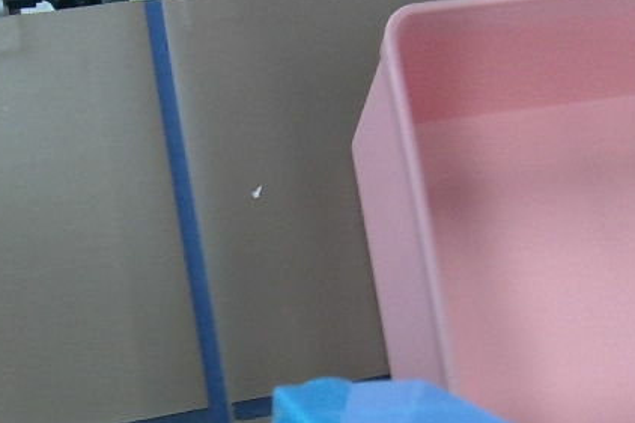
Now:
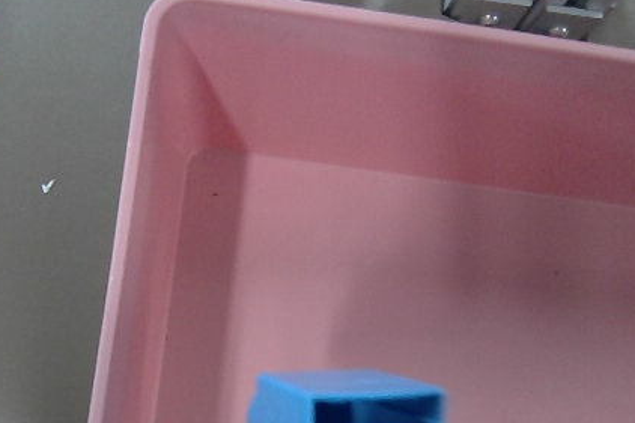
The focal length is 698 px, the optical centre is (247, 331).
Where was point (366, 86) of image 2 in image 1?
[508, 47]
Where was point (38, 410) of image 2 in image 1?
[304, 358]
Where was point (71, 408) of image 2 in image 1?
[328, 350]
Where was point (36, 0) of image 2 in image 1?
[199, 53]
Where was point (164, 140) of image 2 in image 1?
[382, 122]
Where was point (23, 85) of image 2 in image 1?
[210, 119]
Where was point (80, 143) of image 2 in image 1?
[268, 152]
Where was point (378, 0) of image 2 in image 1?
out of view
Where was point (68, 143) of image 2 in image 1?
[259, 154]
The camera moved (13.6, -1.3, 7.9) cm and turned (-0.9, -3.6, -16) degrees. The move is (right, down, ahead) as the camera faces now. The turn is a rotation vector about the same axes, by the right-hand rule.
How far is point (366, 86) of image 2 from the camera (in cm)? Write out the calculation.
Match in image 1: (508, 47)
Lens distortion: small
Without the rotation = (508, 47) rotated by (0.9, 3.6, 16) degrees = (634, 118)
Shift in x = 634 - 366 = 268 px
Pixels from centre = 634 - 247 = 387 px
Depth = (focal length * move right - pixels from centre * move ahead) / shift = (698 * 13.6 - 387 * 7.9) / 268 = (9492.8 - 3057.3) / 268 = 6435.5 / 268 = 24.0 cm
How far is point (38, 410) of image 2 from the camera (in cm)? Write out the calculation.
Match in image 1: (304, 358)
Lens distortion: small
Without the rotation = (304, 358) rotated by (0.9, 3.6, 16) degrees = (340, 368)
Shift in x = 340 - 38 = 302 px
Pixels from centre = 340 - 247 = 93 px
Depth = (focal length * move right - pixels from centre * move ahead) / shift = (698 * 13.6 - 93 * 7.9) / 302 = (9492.8 - 734.7) / 302 = 8758.1 / 302 = 29.0 cm
